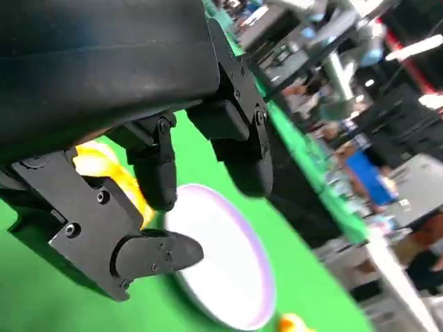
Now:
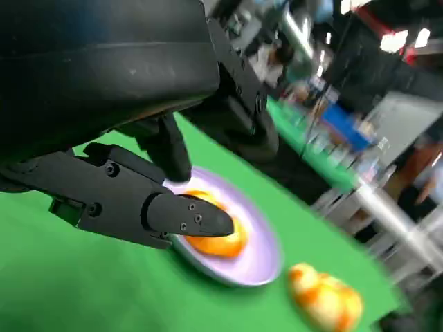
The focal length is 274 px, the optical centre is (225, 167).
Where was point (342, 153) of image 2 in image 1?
[360, 203]
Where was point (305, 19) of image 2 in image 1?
[351, 60]
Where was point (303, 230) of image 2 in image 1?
[303, 276]
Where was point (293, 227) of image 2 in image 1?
[293, 270]
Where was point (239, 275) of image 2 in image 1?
[225, 314]
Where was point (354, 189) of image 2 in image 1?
[364, 241]
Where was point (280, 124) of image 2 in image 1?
[302, 157]
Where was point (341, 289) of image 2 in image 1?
out of view
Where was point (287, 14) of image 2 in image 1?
[333, 51]
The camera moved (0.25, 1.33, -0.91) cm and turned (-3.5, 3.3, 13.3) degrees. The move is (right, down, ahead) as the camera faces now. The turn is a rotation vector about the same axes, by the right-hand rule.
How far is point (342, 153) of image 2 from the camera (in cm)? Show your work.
In image 1: (360, 203)
Lens distortion: small
Without the rotation = (360, 203) rotated by (3.5, -3.3, -13.3) degrees = (343, 156)
Shift in y = 156 - 153 = 3 px, too small to triangulate
Depth ≈ 112.4 cm
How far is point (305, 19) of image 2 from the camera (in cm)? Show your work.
In image 1: (351, 60)
Lens distortion: small
Without the rotation = (351, 60) rotated by (3.5, -3.3, -13.3) degrees = (306, 18)
Shift in x = 306 - 305 = 1 px, too small to triangulate
Depth ≈ 166.4 cm
